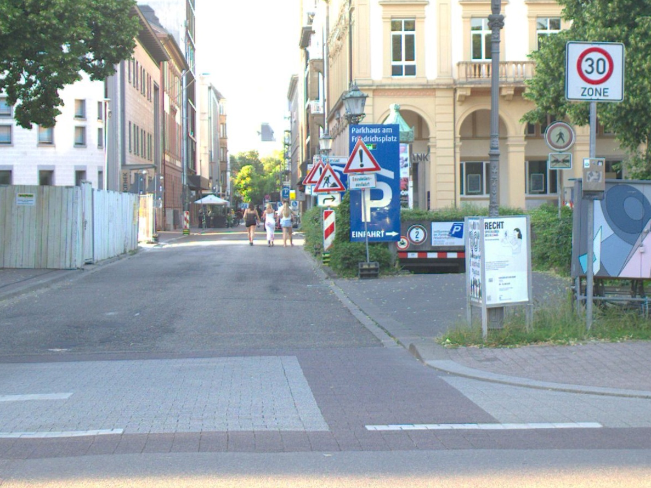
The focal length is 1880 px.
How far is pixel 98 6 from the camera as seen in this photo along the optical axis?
40.0 metres

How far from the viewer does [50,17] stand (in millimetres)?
39991

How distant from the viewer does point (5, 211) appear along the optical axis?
4541cm

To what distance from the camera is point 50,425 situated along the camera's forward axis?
11941 millimetres

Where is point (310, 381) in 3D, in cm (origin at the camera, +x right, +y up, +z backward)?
(-12, -109, -1495)

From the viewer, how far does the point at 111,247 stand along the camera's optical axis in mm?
51618

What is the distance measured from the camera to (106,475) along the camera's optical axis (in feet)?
31.0

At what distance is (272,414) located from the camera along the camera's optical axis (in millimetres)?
12486

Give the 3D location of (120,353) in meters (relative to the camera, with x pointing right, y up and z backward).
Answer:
(-2.02, -1.07, -18.52)

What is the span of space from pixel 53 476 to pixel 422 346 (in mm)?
9866

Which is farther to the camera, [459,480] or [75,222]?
[75,222]

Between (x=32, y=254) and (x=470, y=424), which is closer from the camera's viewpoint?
(x=470, y=424)

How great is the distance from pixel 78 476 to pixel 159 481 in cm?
54

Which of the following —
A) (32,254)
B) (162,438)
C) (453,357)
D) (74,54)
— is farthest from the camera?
(32,254)

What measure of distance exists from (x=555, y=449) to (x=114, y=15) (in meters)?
32.0

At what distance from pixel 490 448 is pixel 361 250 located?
30428mm

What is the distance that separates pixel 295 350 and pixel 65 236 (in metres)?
27.6

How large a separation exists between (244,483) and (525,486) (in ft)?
4.53

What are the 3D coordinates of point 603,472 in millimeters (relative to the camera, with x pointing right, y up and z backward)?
(1403, -1145, -9520)

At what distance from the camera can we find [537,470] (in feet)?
31.6

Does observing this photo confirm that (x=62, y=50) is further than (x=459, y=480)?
Yes

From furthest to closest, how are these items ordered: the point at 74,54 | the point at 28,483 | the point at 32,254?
the point at 32,254 > the point at 74,54 > the point at 28,483

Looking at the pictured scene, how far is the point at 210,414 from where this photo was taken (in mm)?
12587
